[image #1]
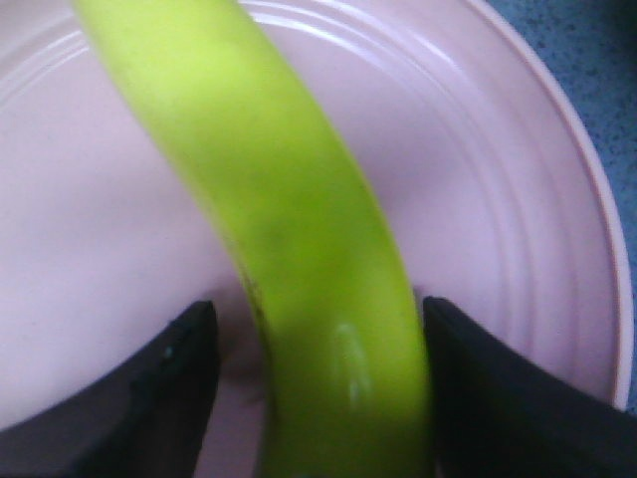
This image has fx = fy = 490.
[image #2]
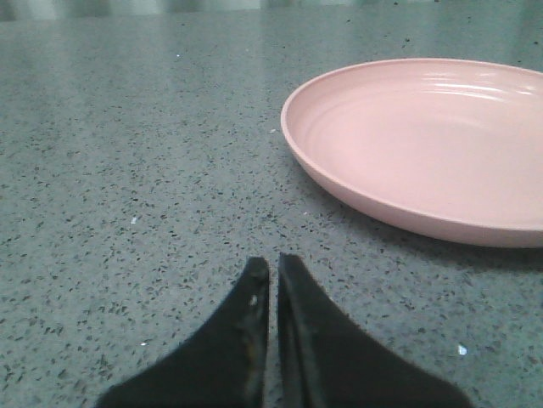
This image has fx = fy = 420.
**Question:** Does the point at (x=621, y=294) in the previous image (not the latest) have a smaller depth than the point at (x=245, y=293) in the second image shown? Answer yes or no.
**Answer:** No

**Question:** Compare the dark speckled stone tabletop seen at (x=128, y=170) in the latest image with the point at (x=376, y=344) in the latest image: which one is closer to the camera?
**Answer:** The point at (x=376, y=344) in the latest image

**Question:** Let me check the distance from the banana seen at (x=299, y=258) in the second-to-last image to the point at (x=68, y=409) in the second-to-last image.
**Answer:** Around 4.3 cm

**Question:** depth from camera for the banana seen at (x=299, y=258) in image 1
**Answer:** Around 9.2 cm

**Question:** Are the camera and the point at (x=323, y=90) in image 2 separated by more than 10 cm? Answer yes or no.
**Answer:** Yes

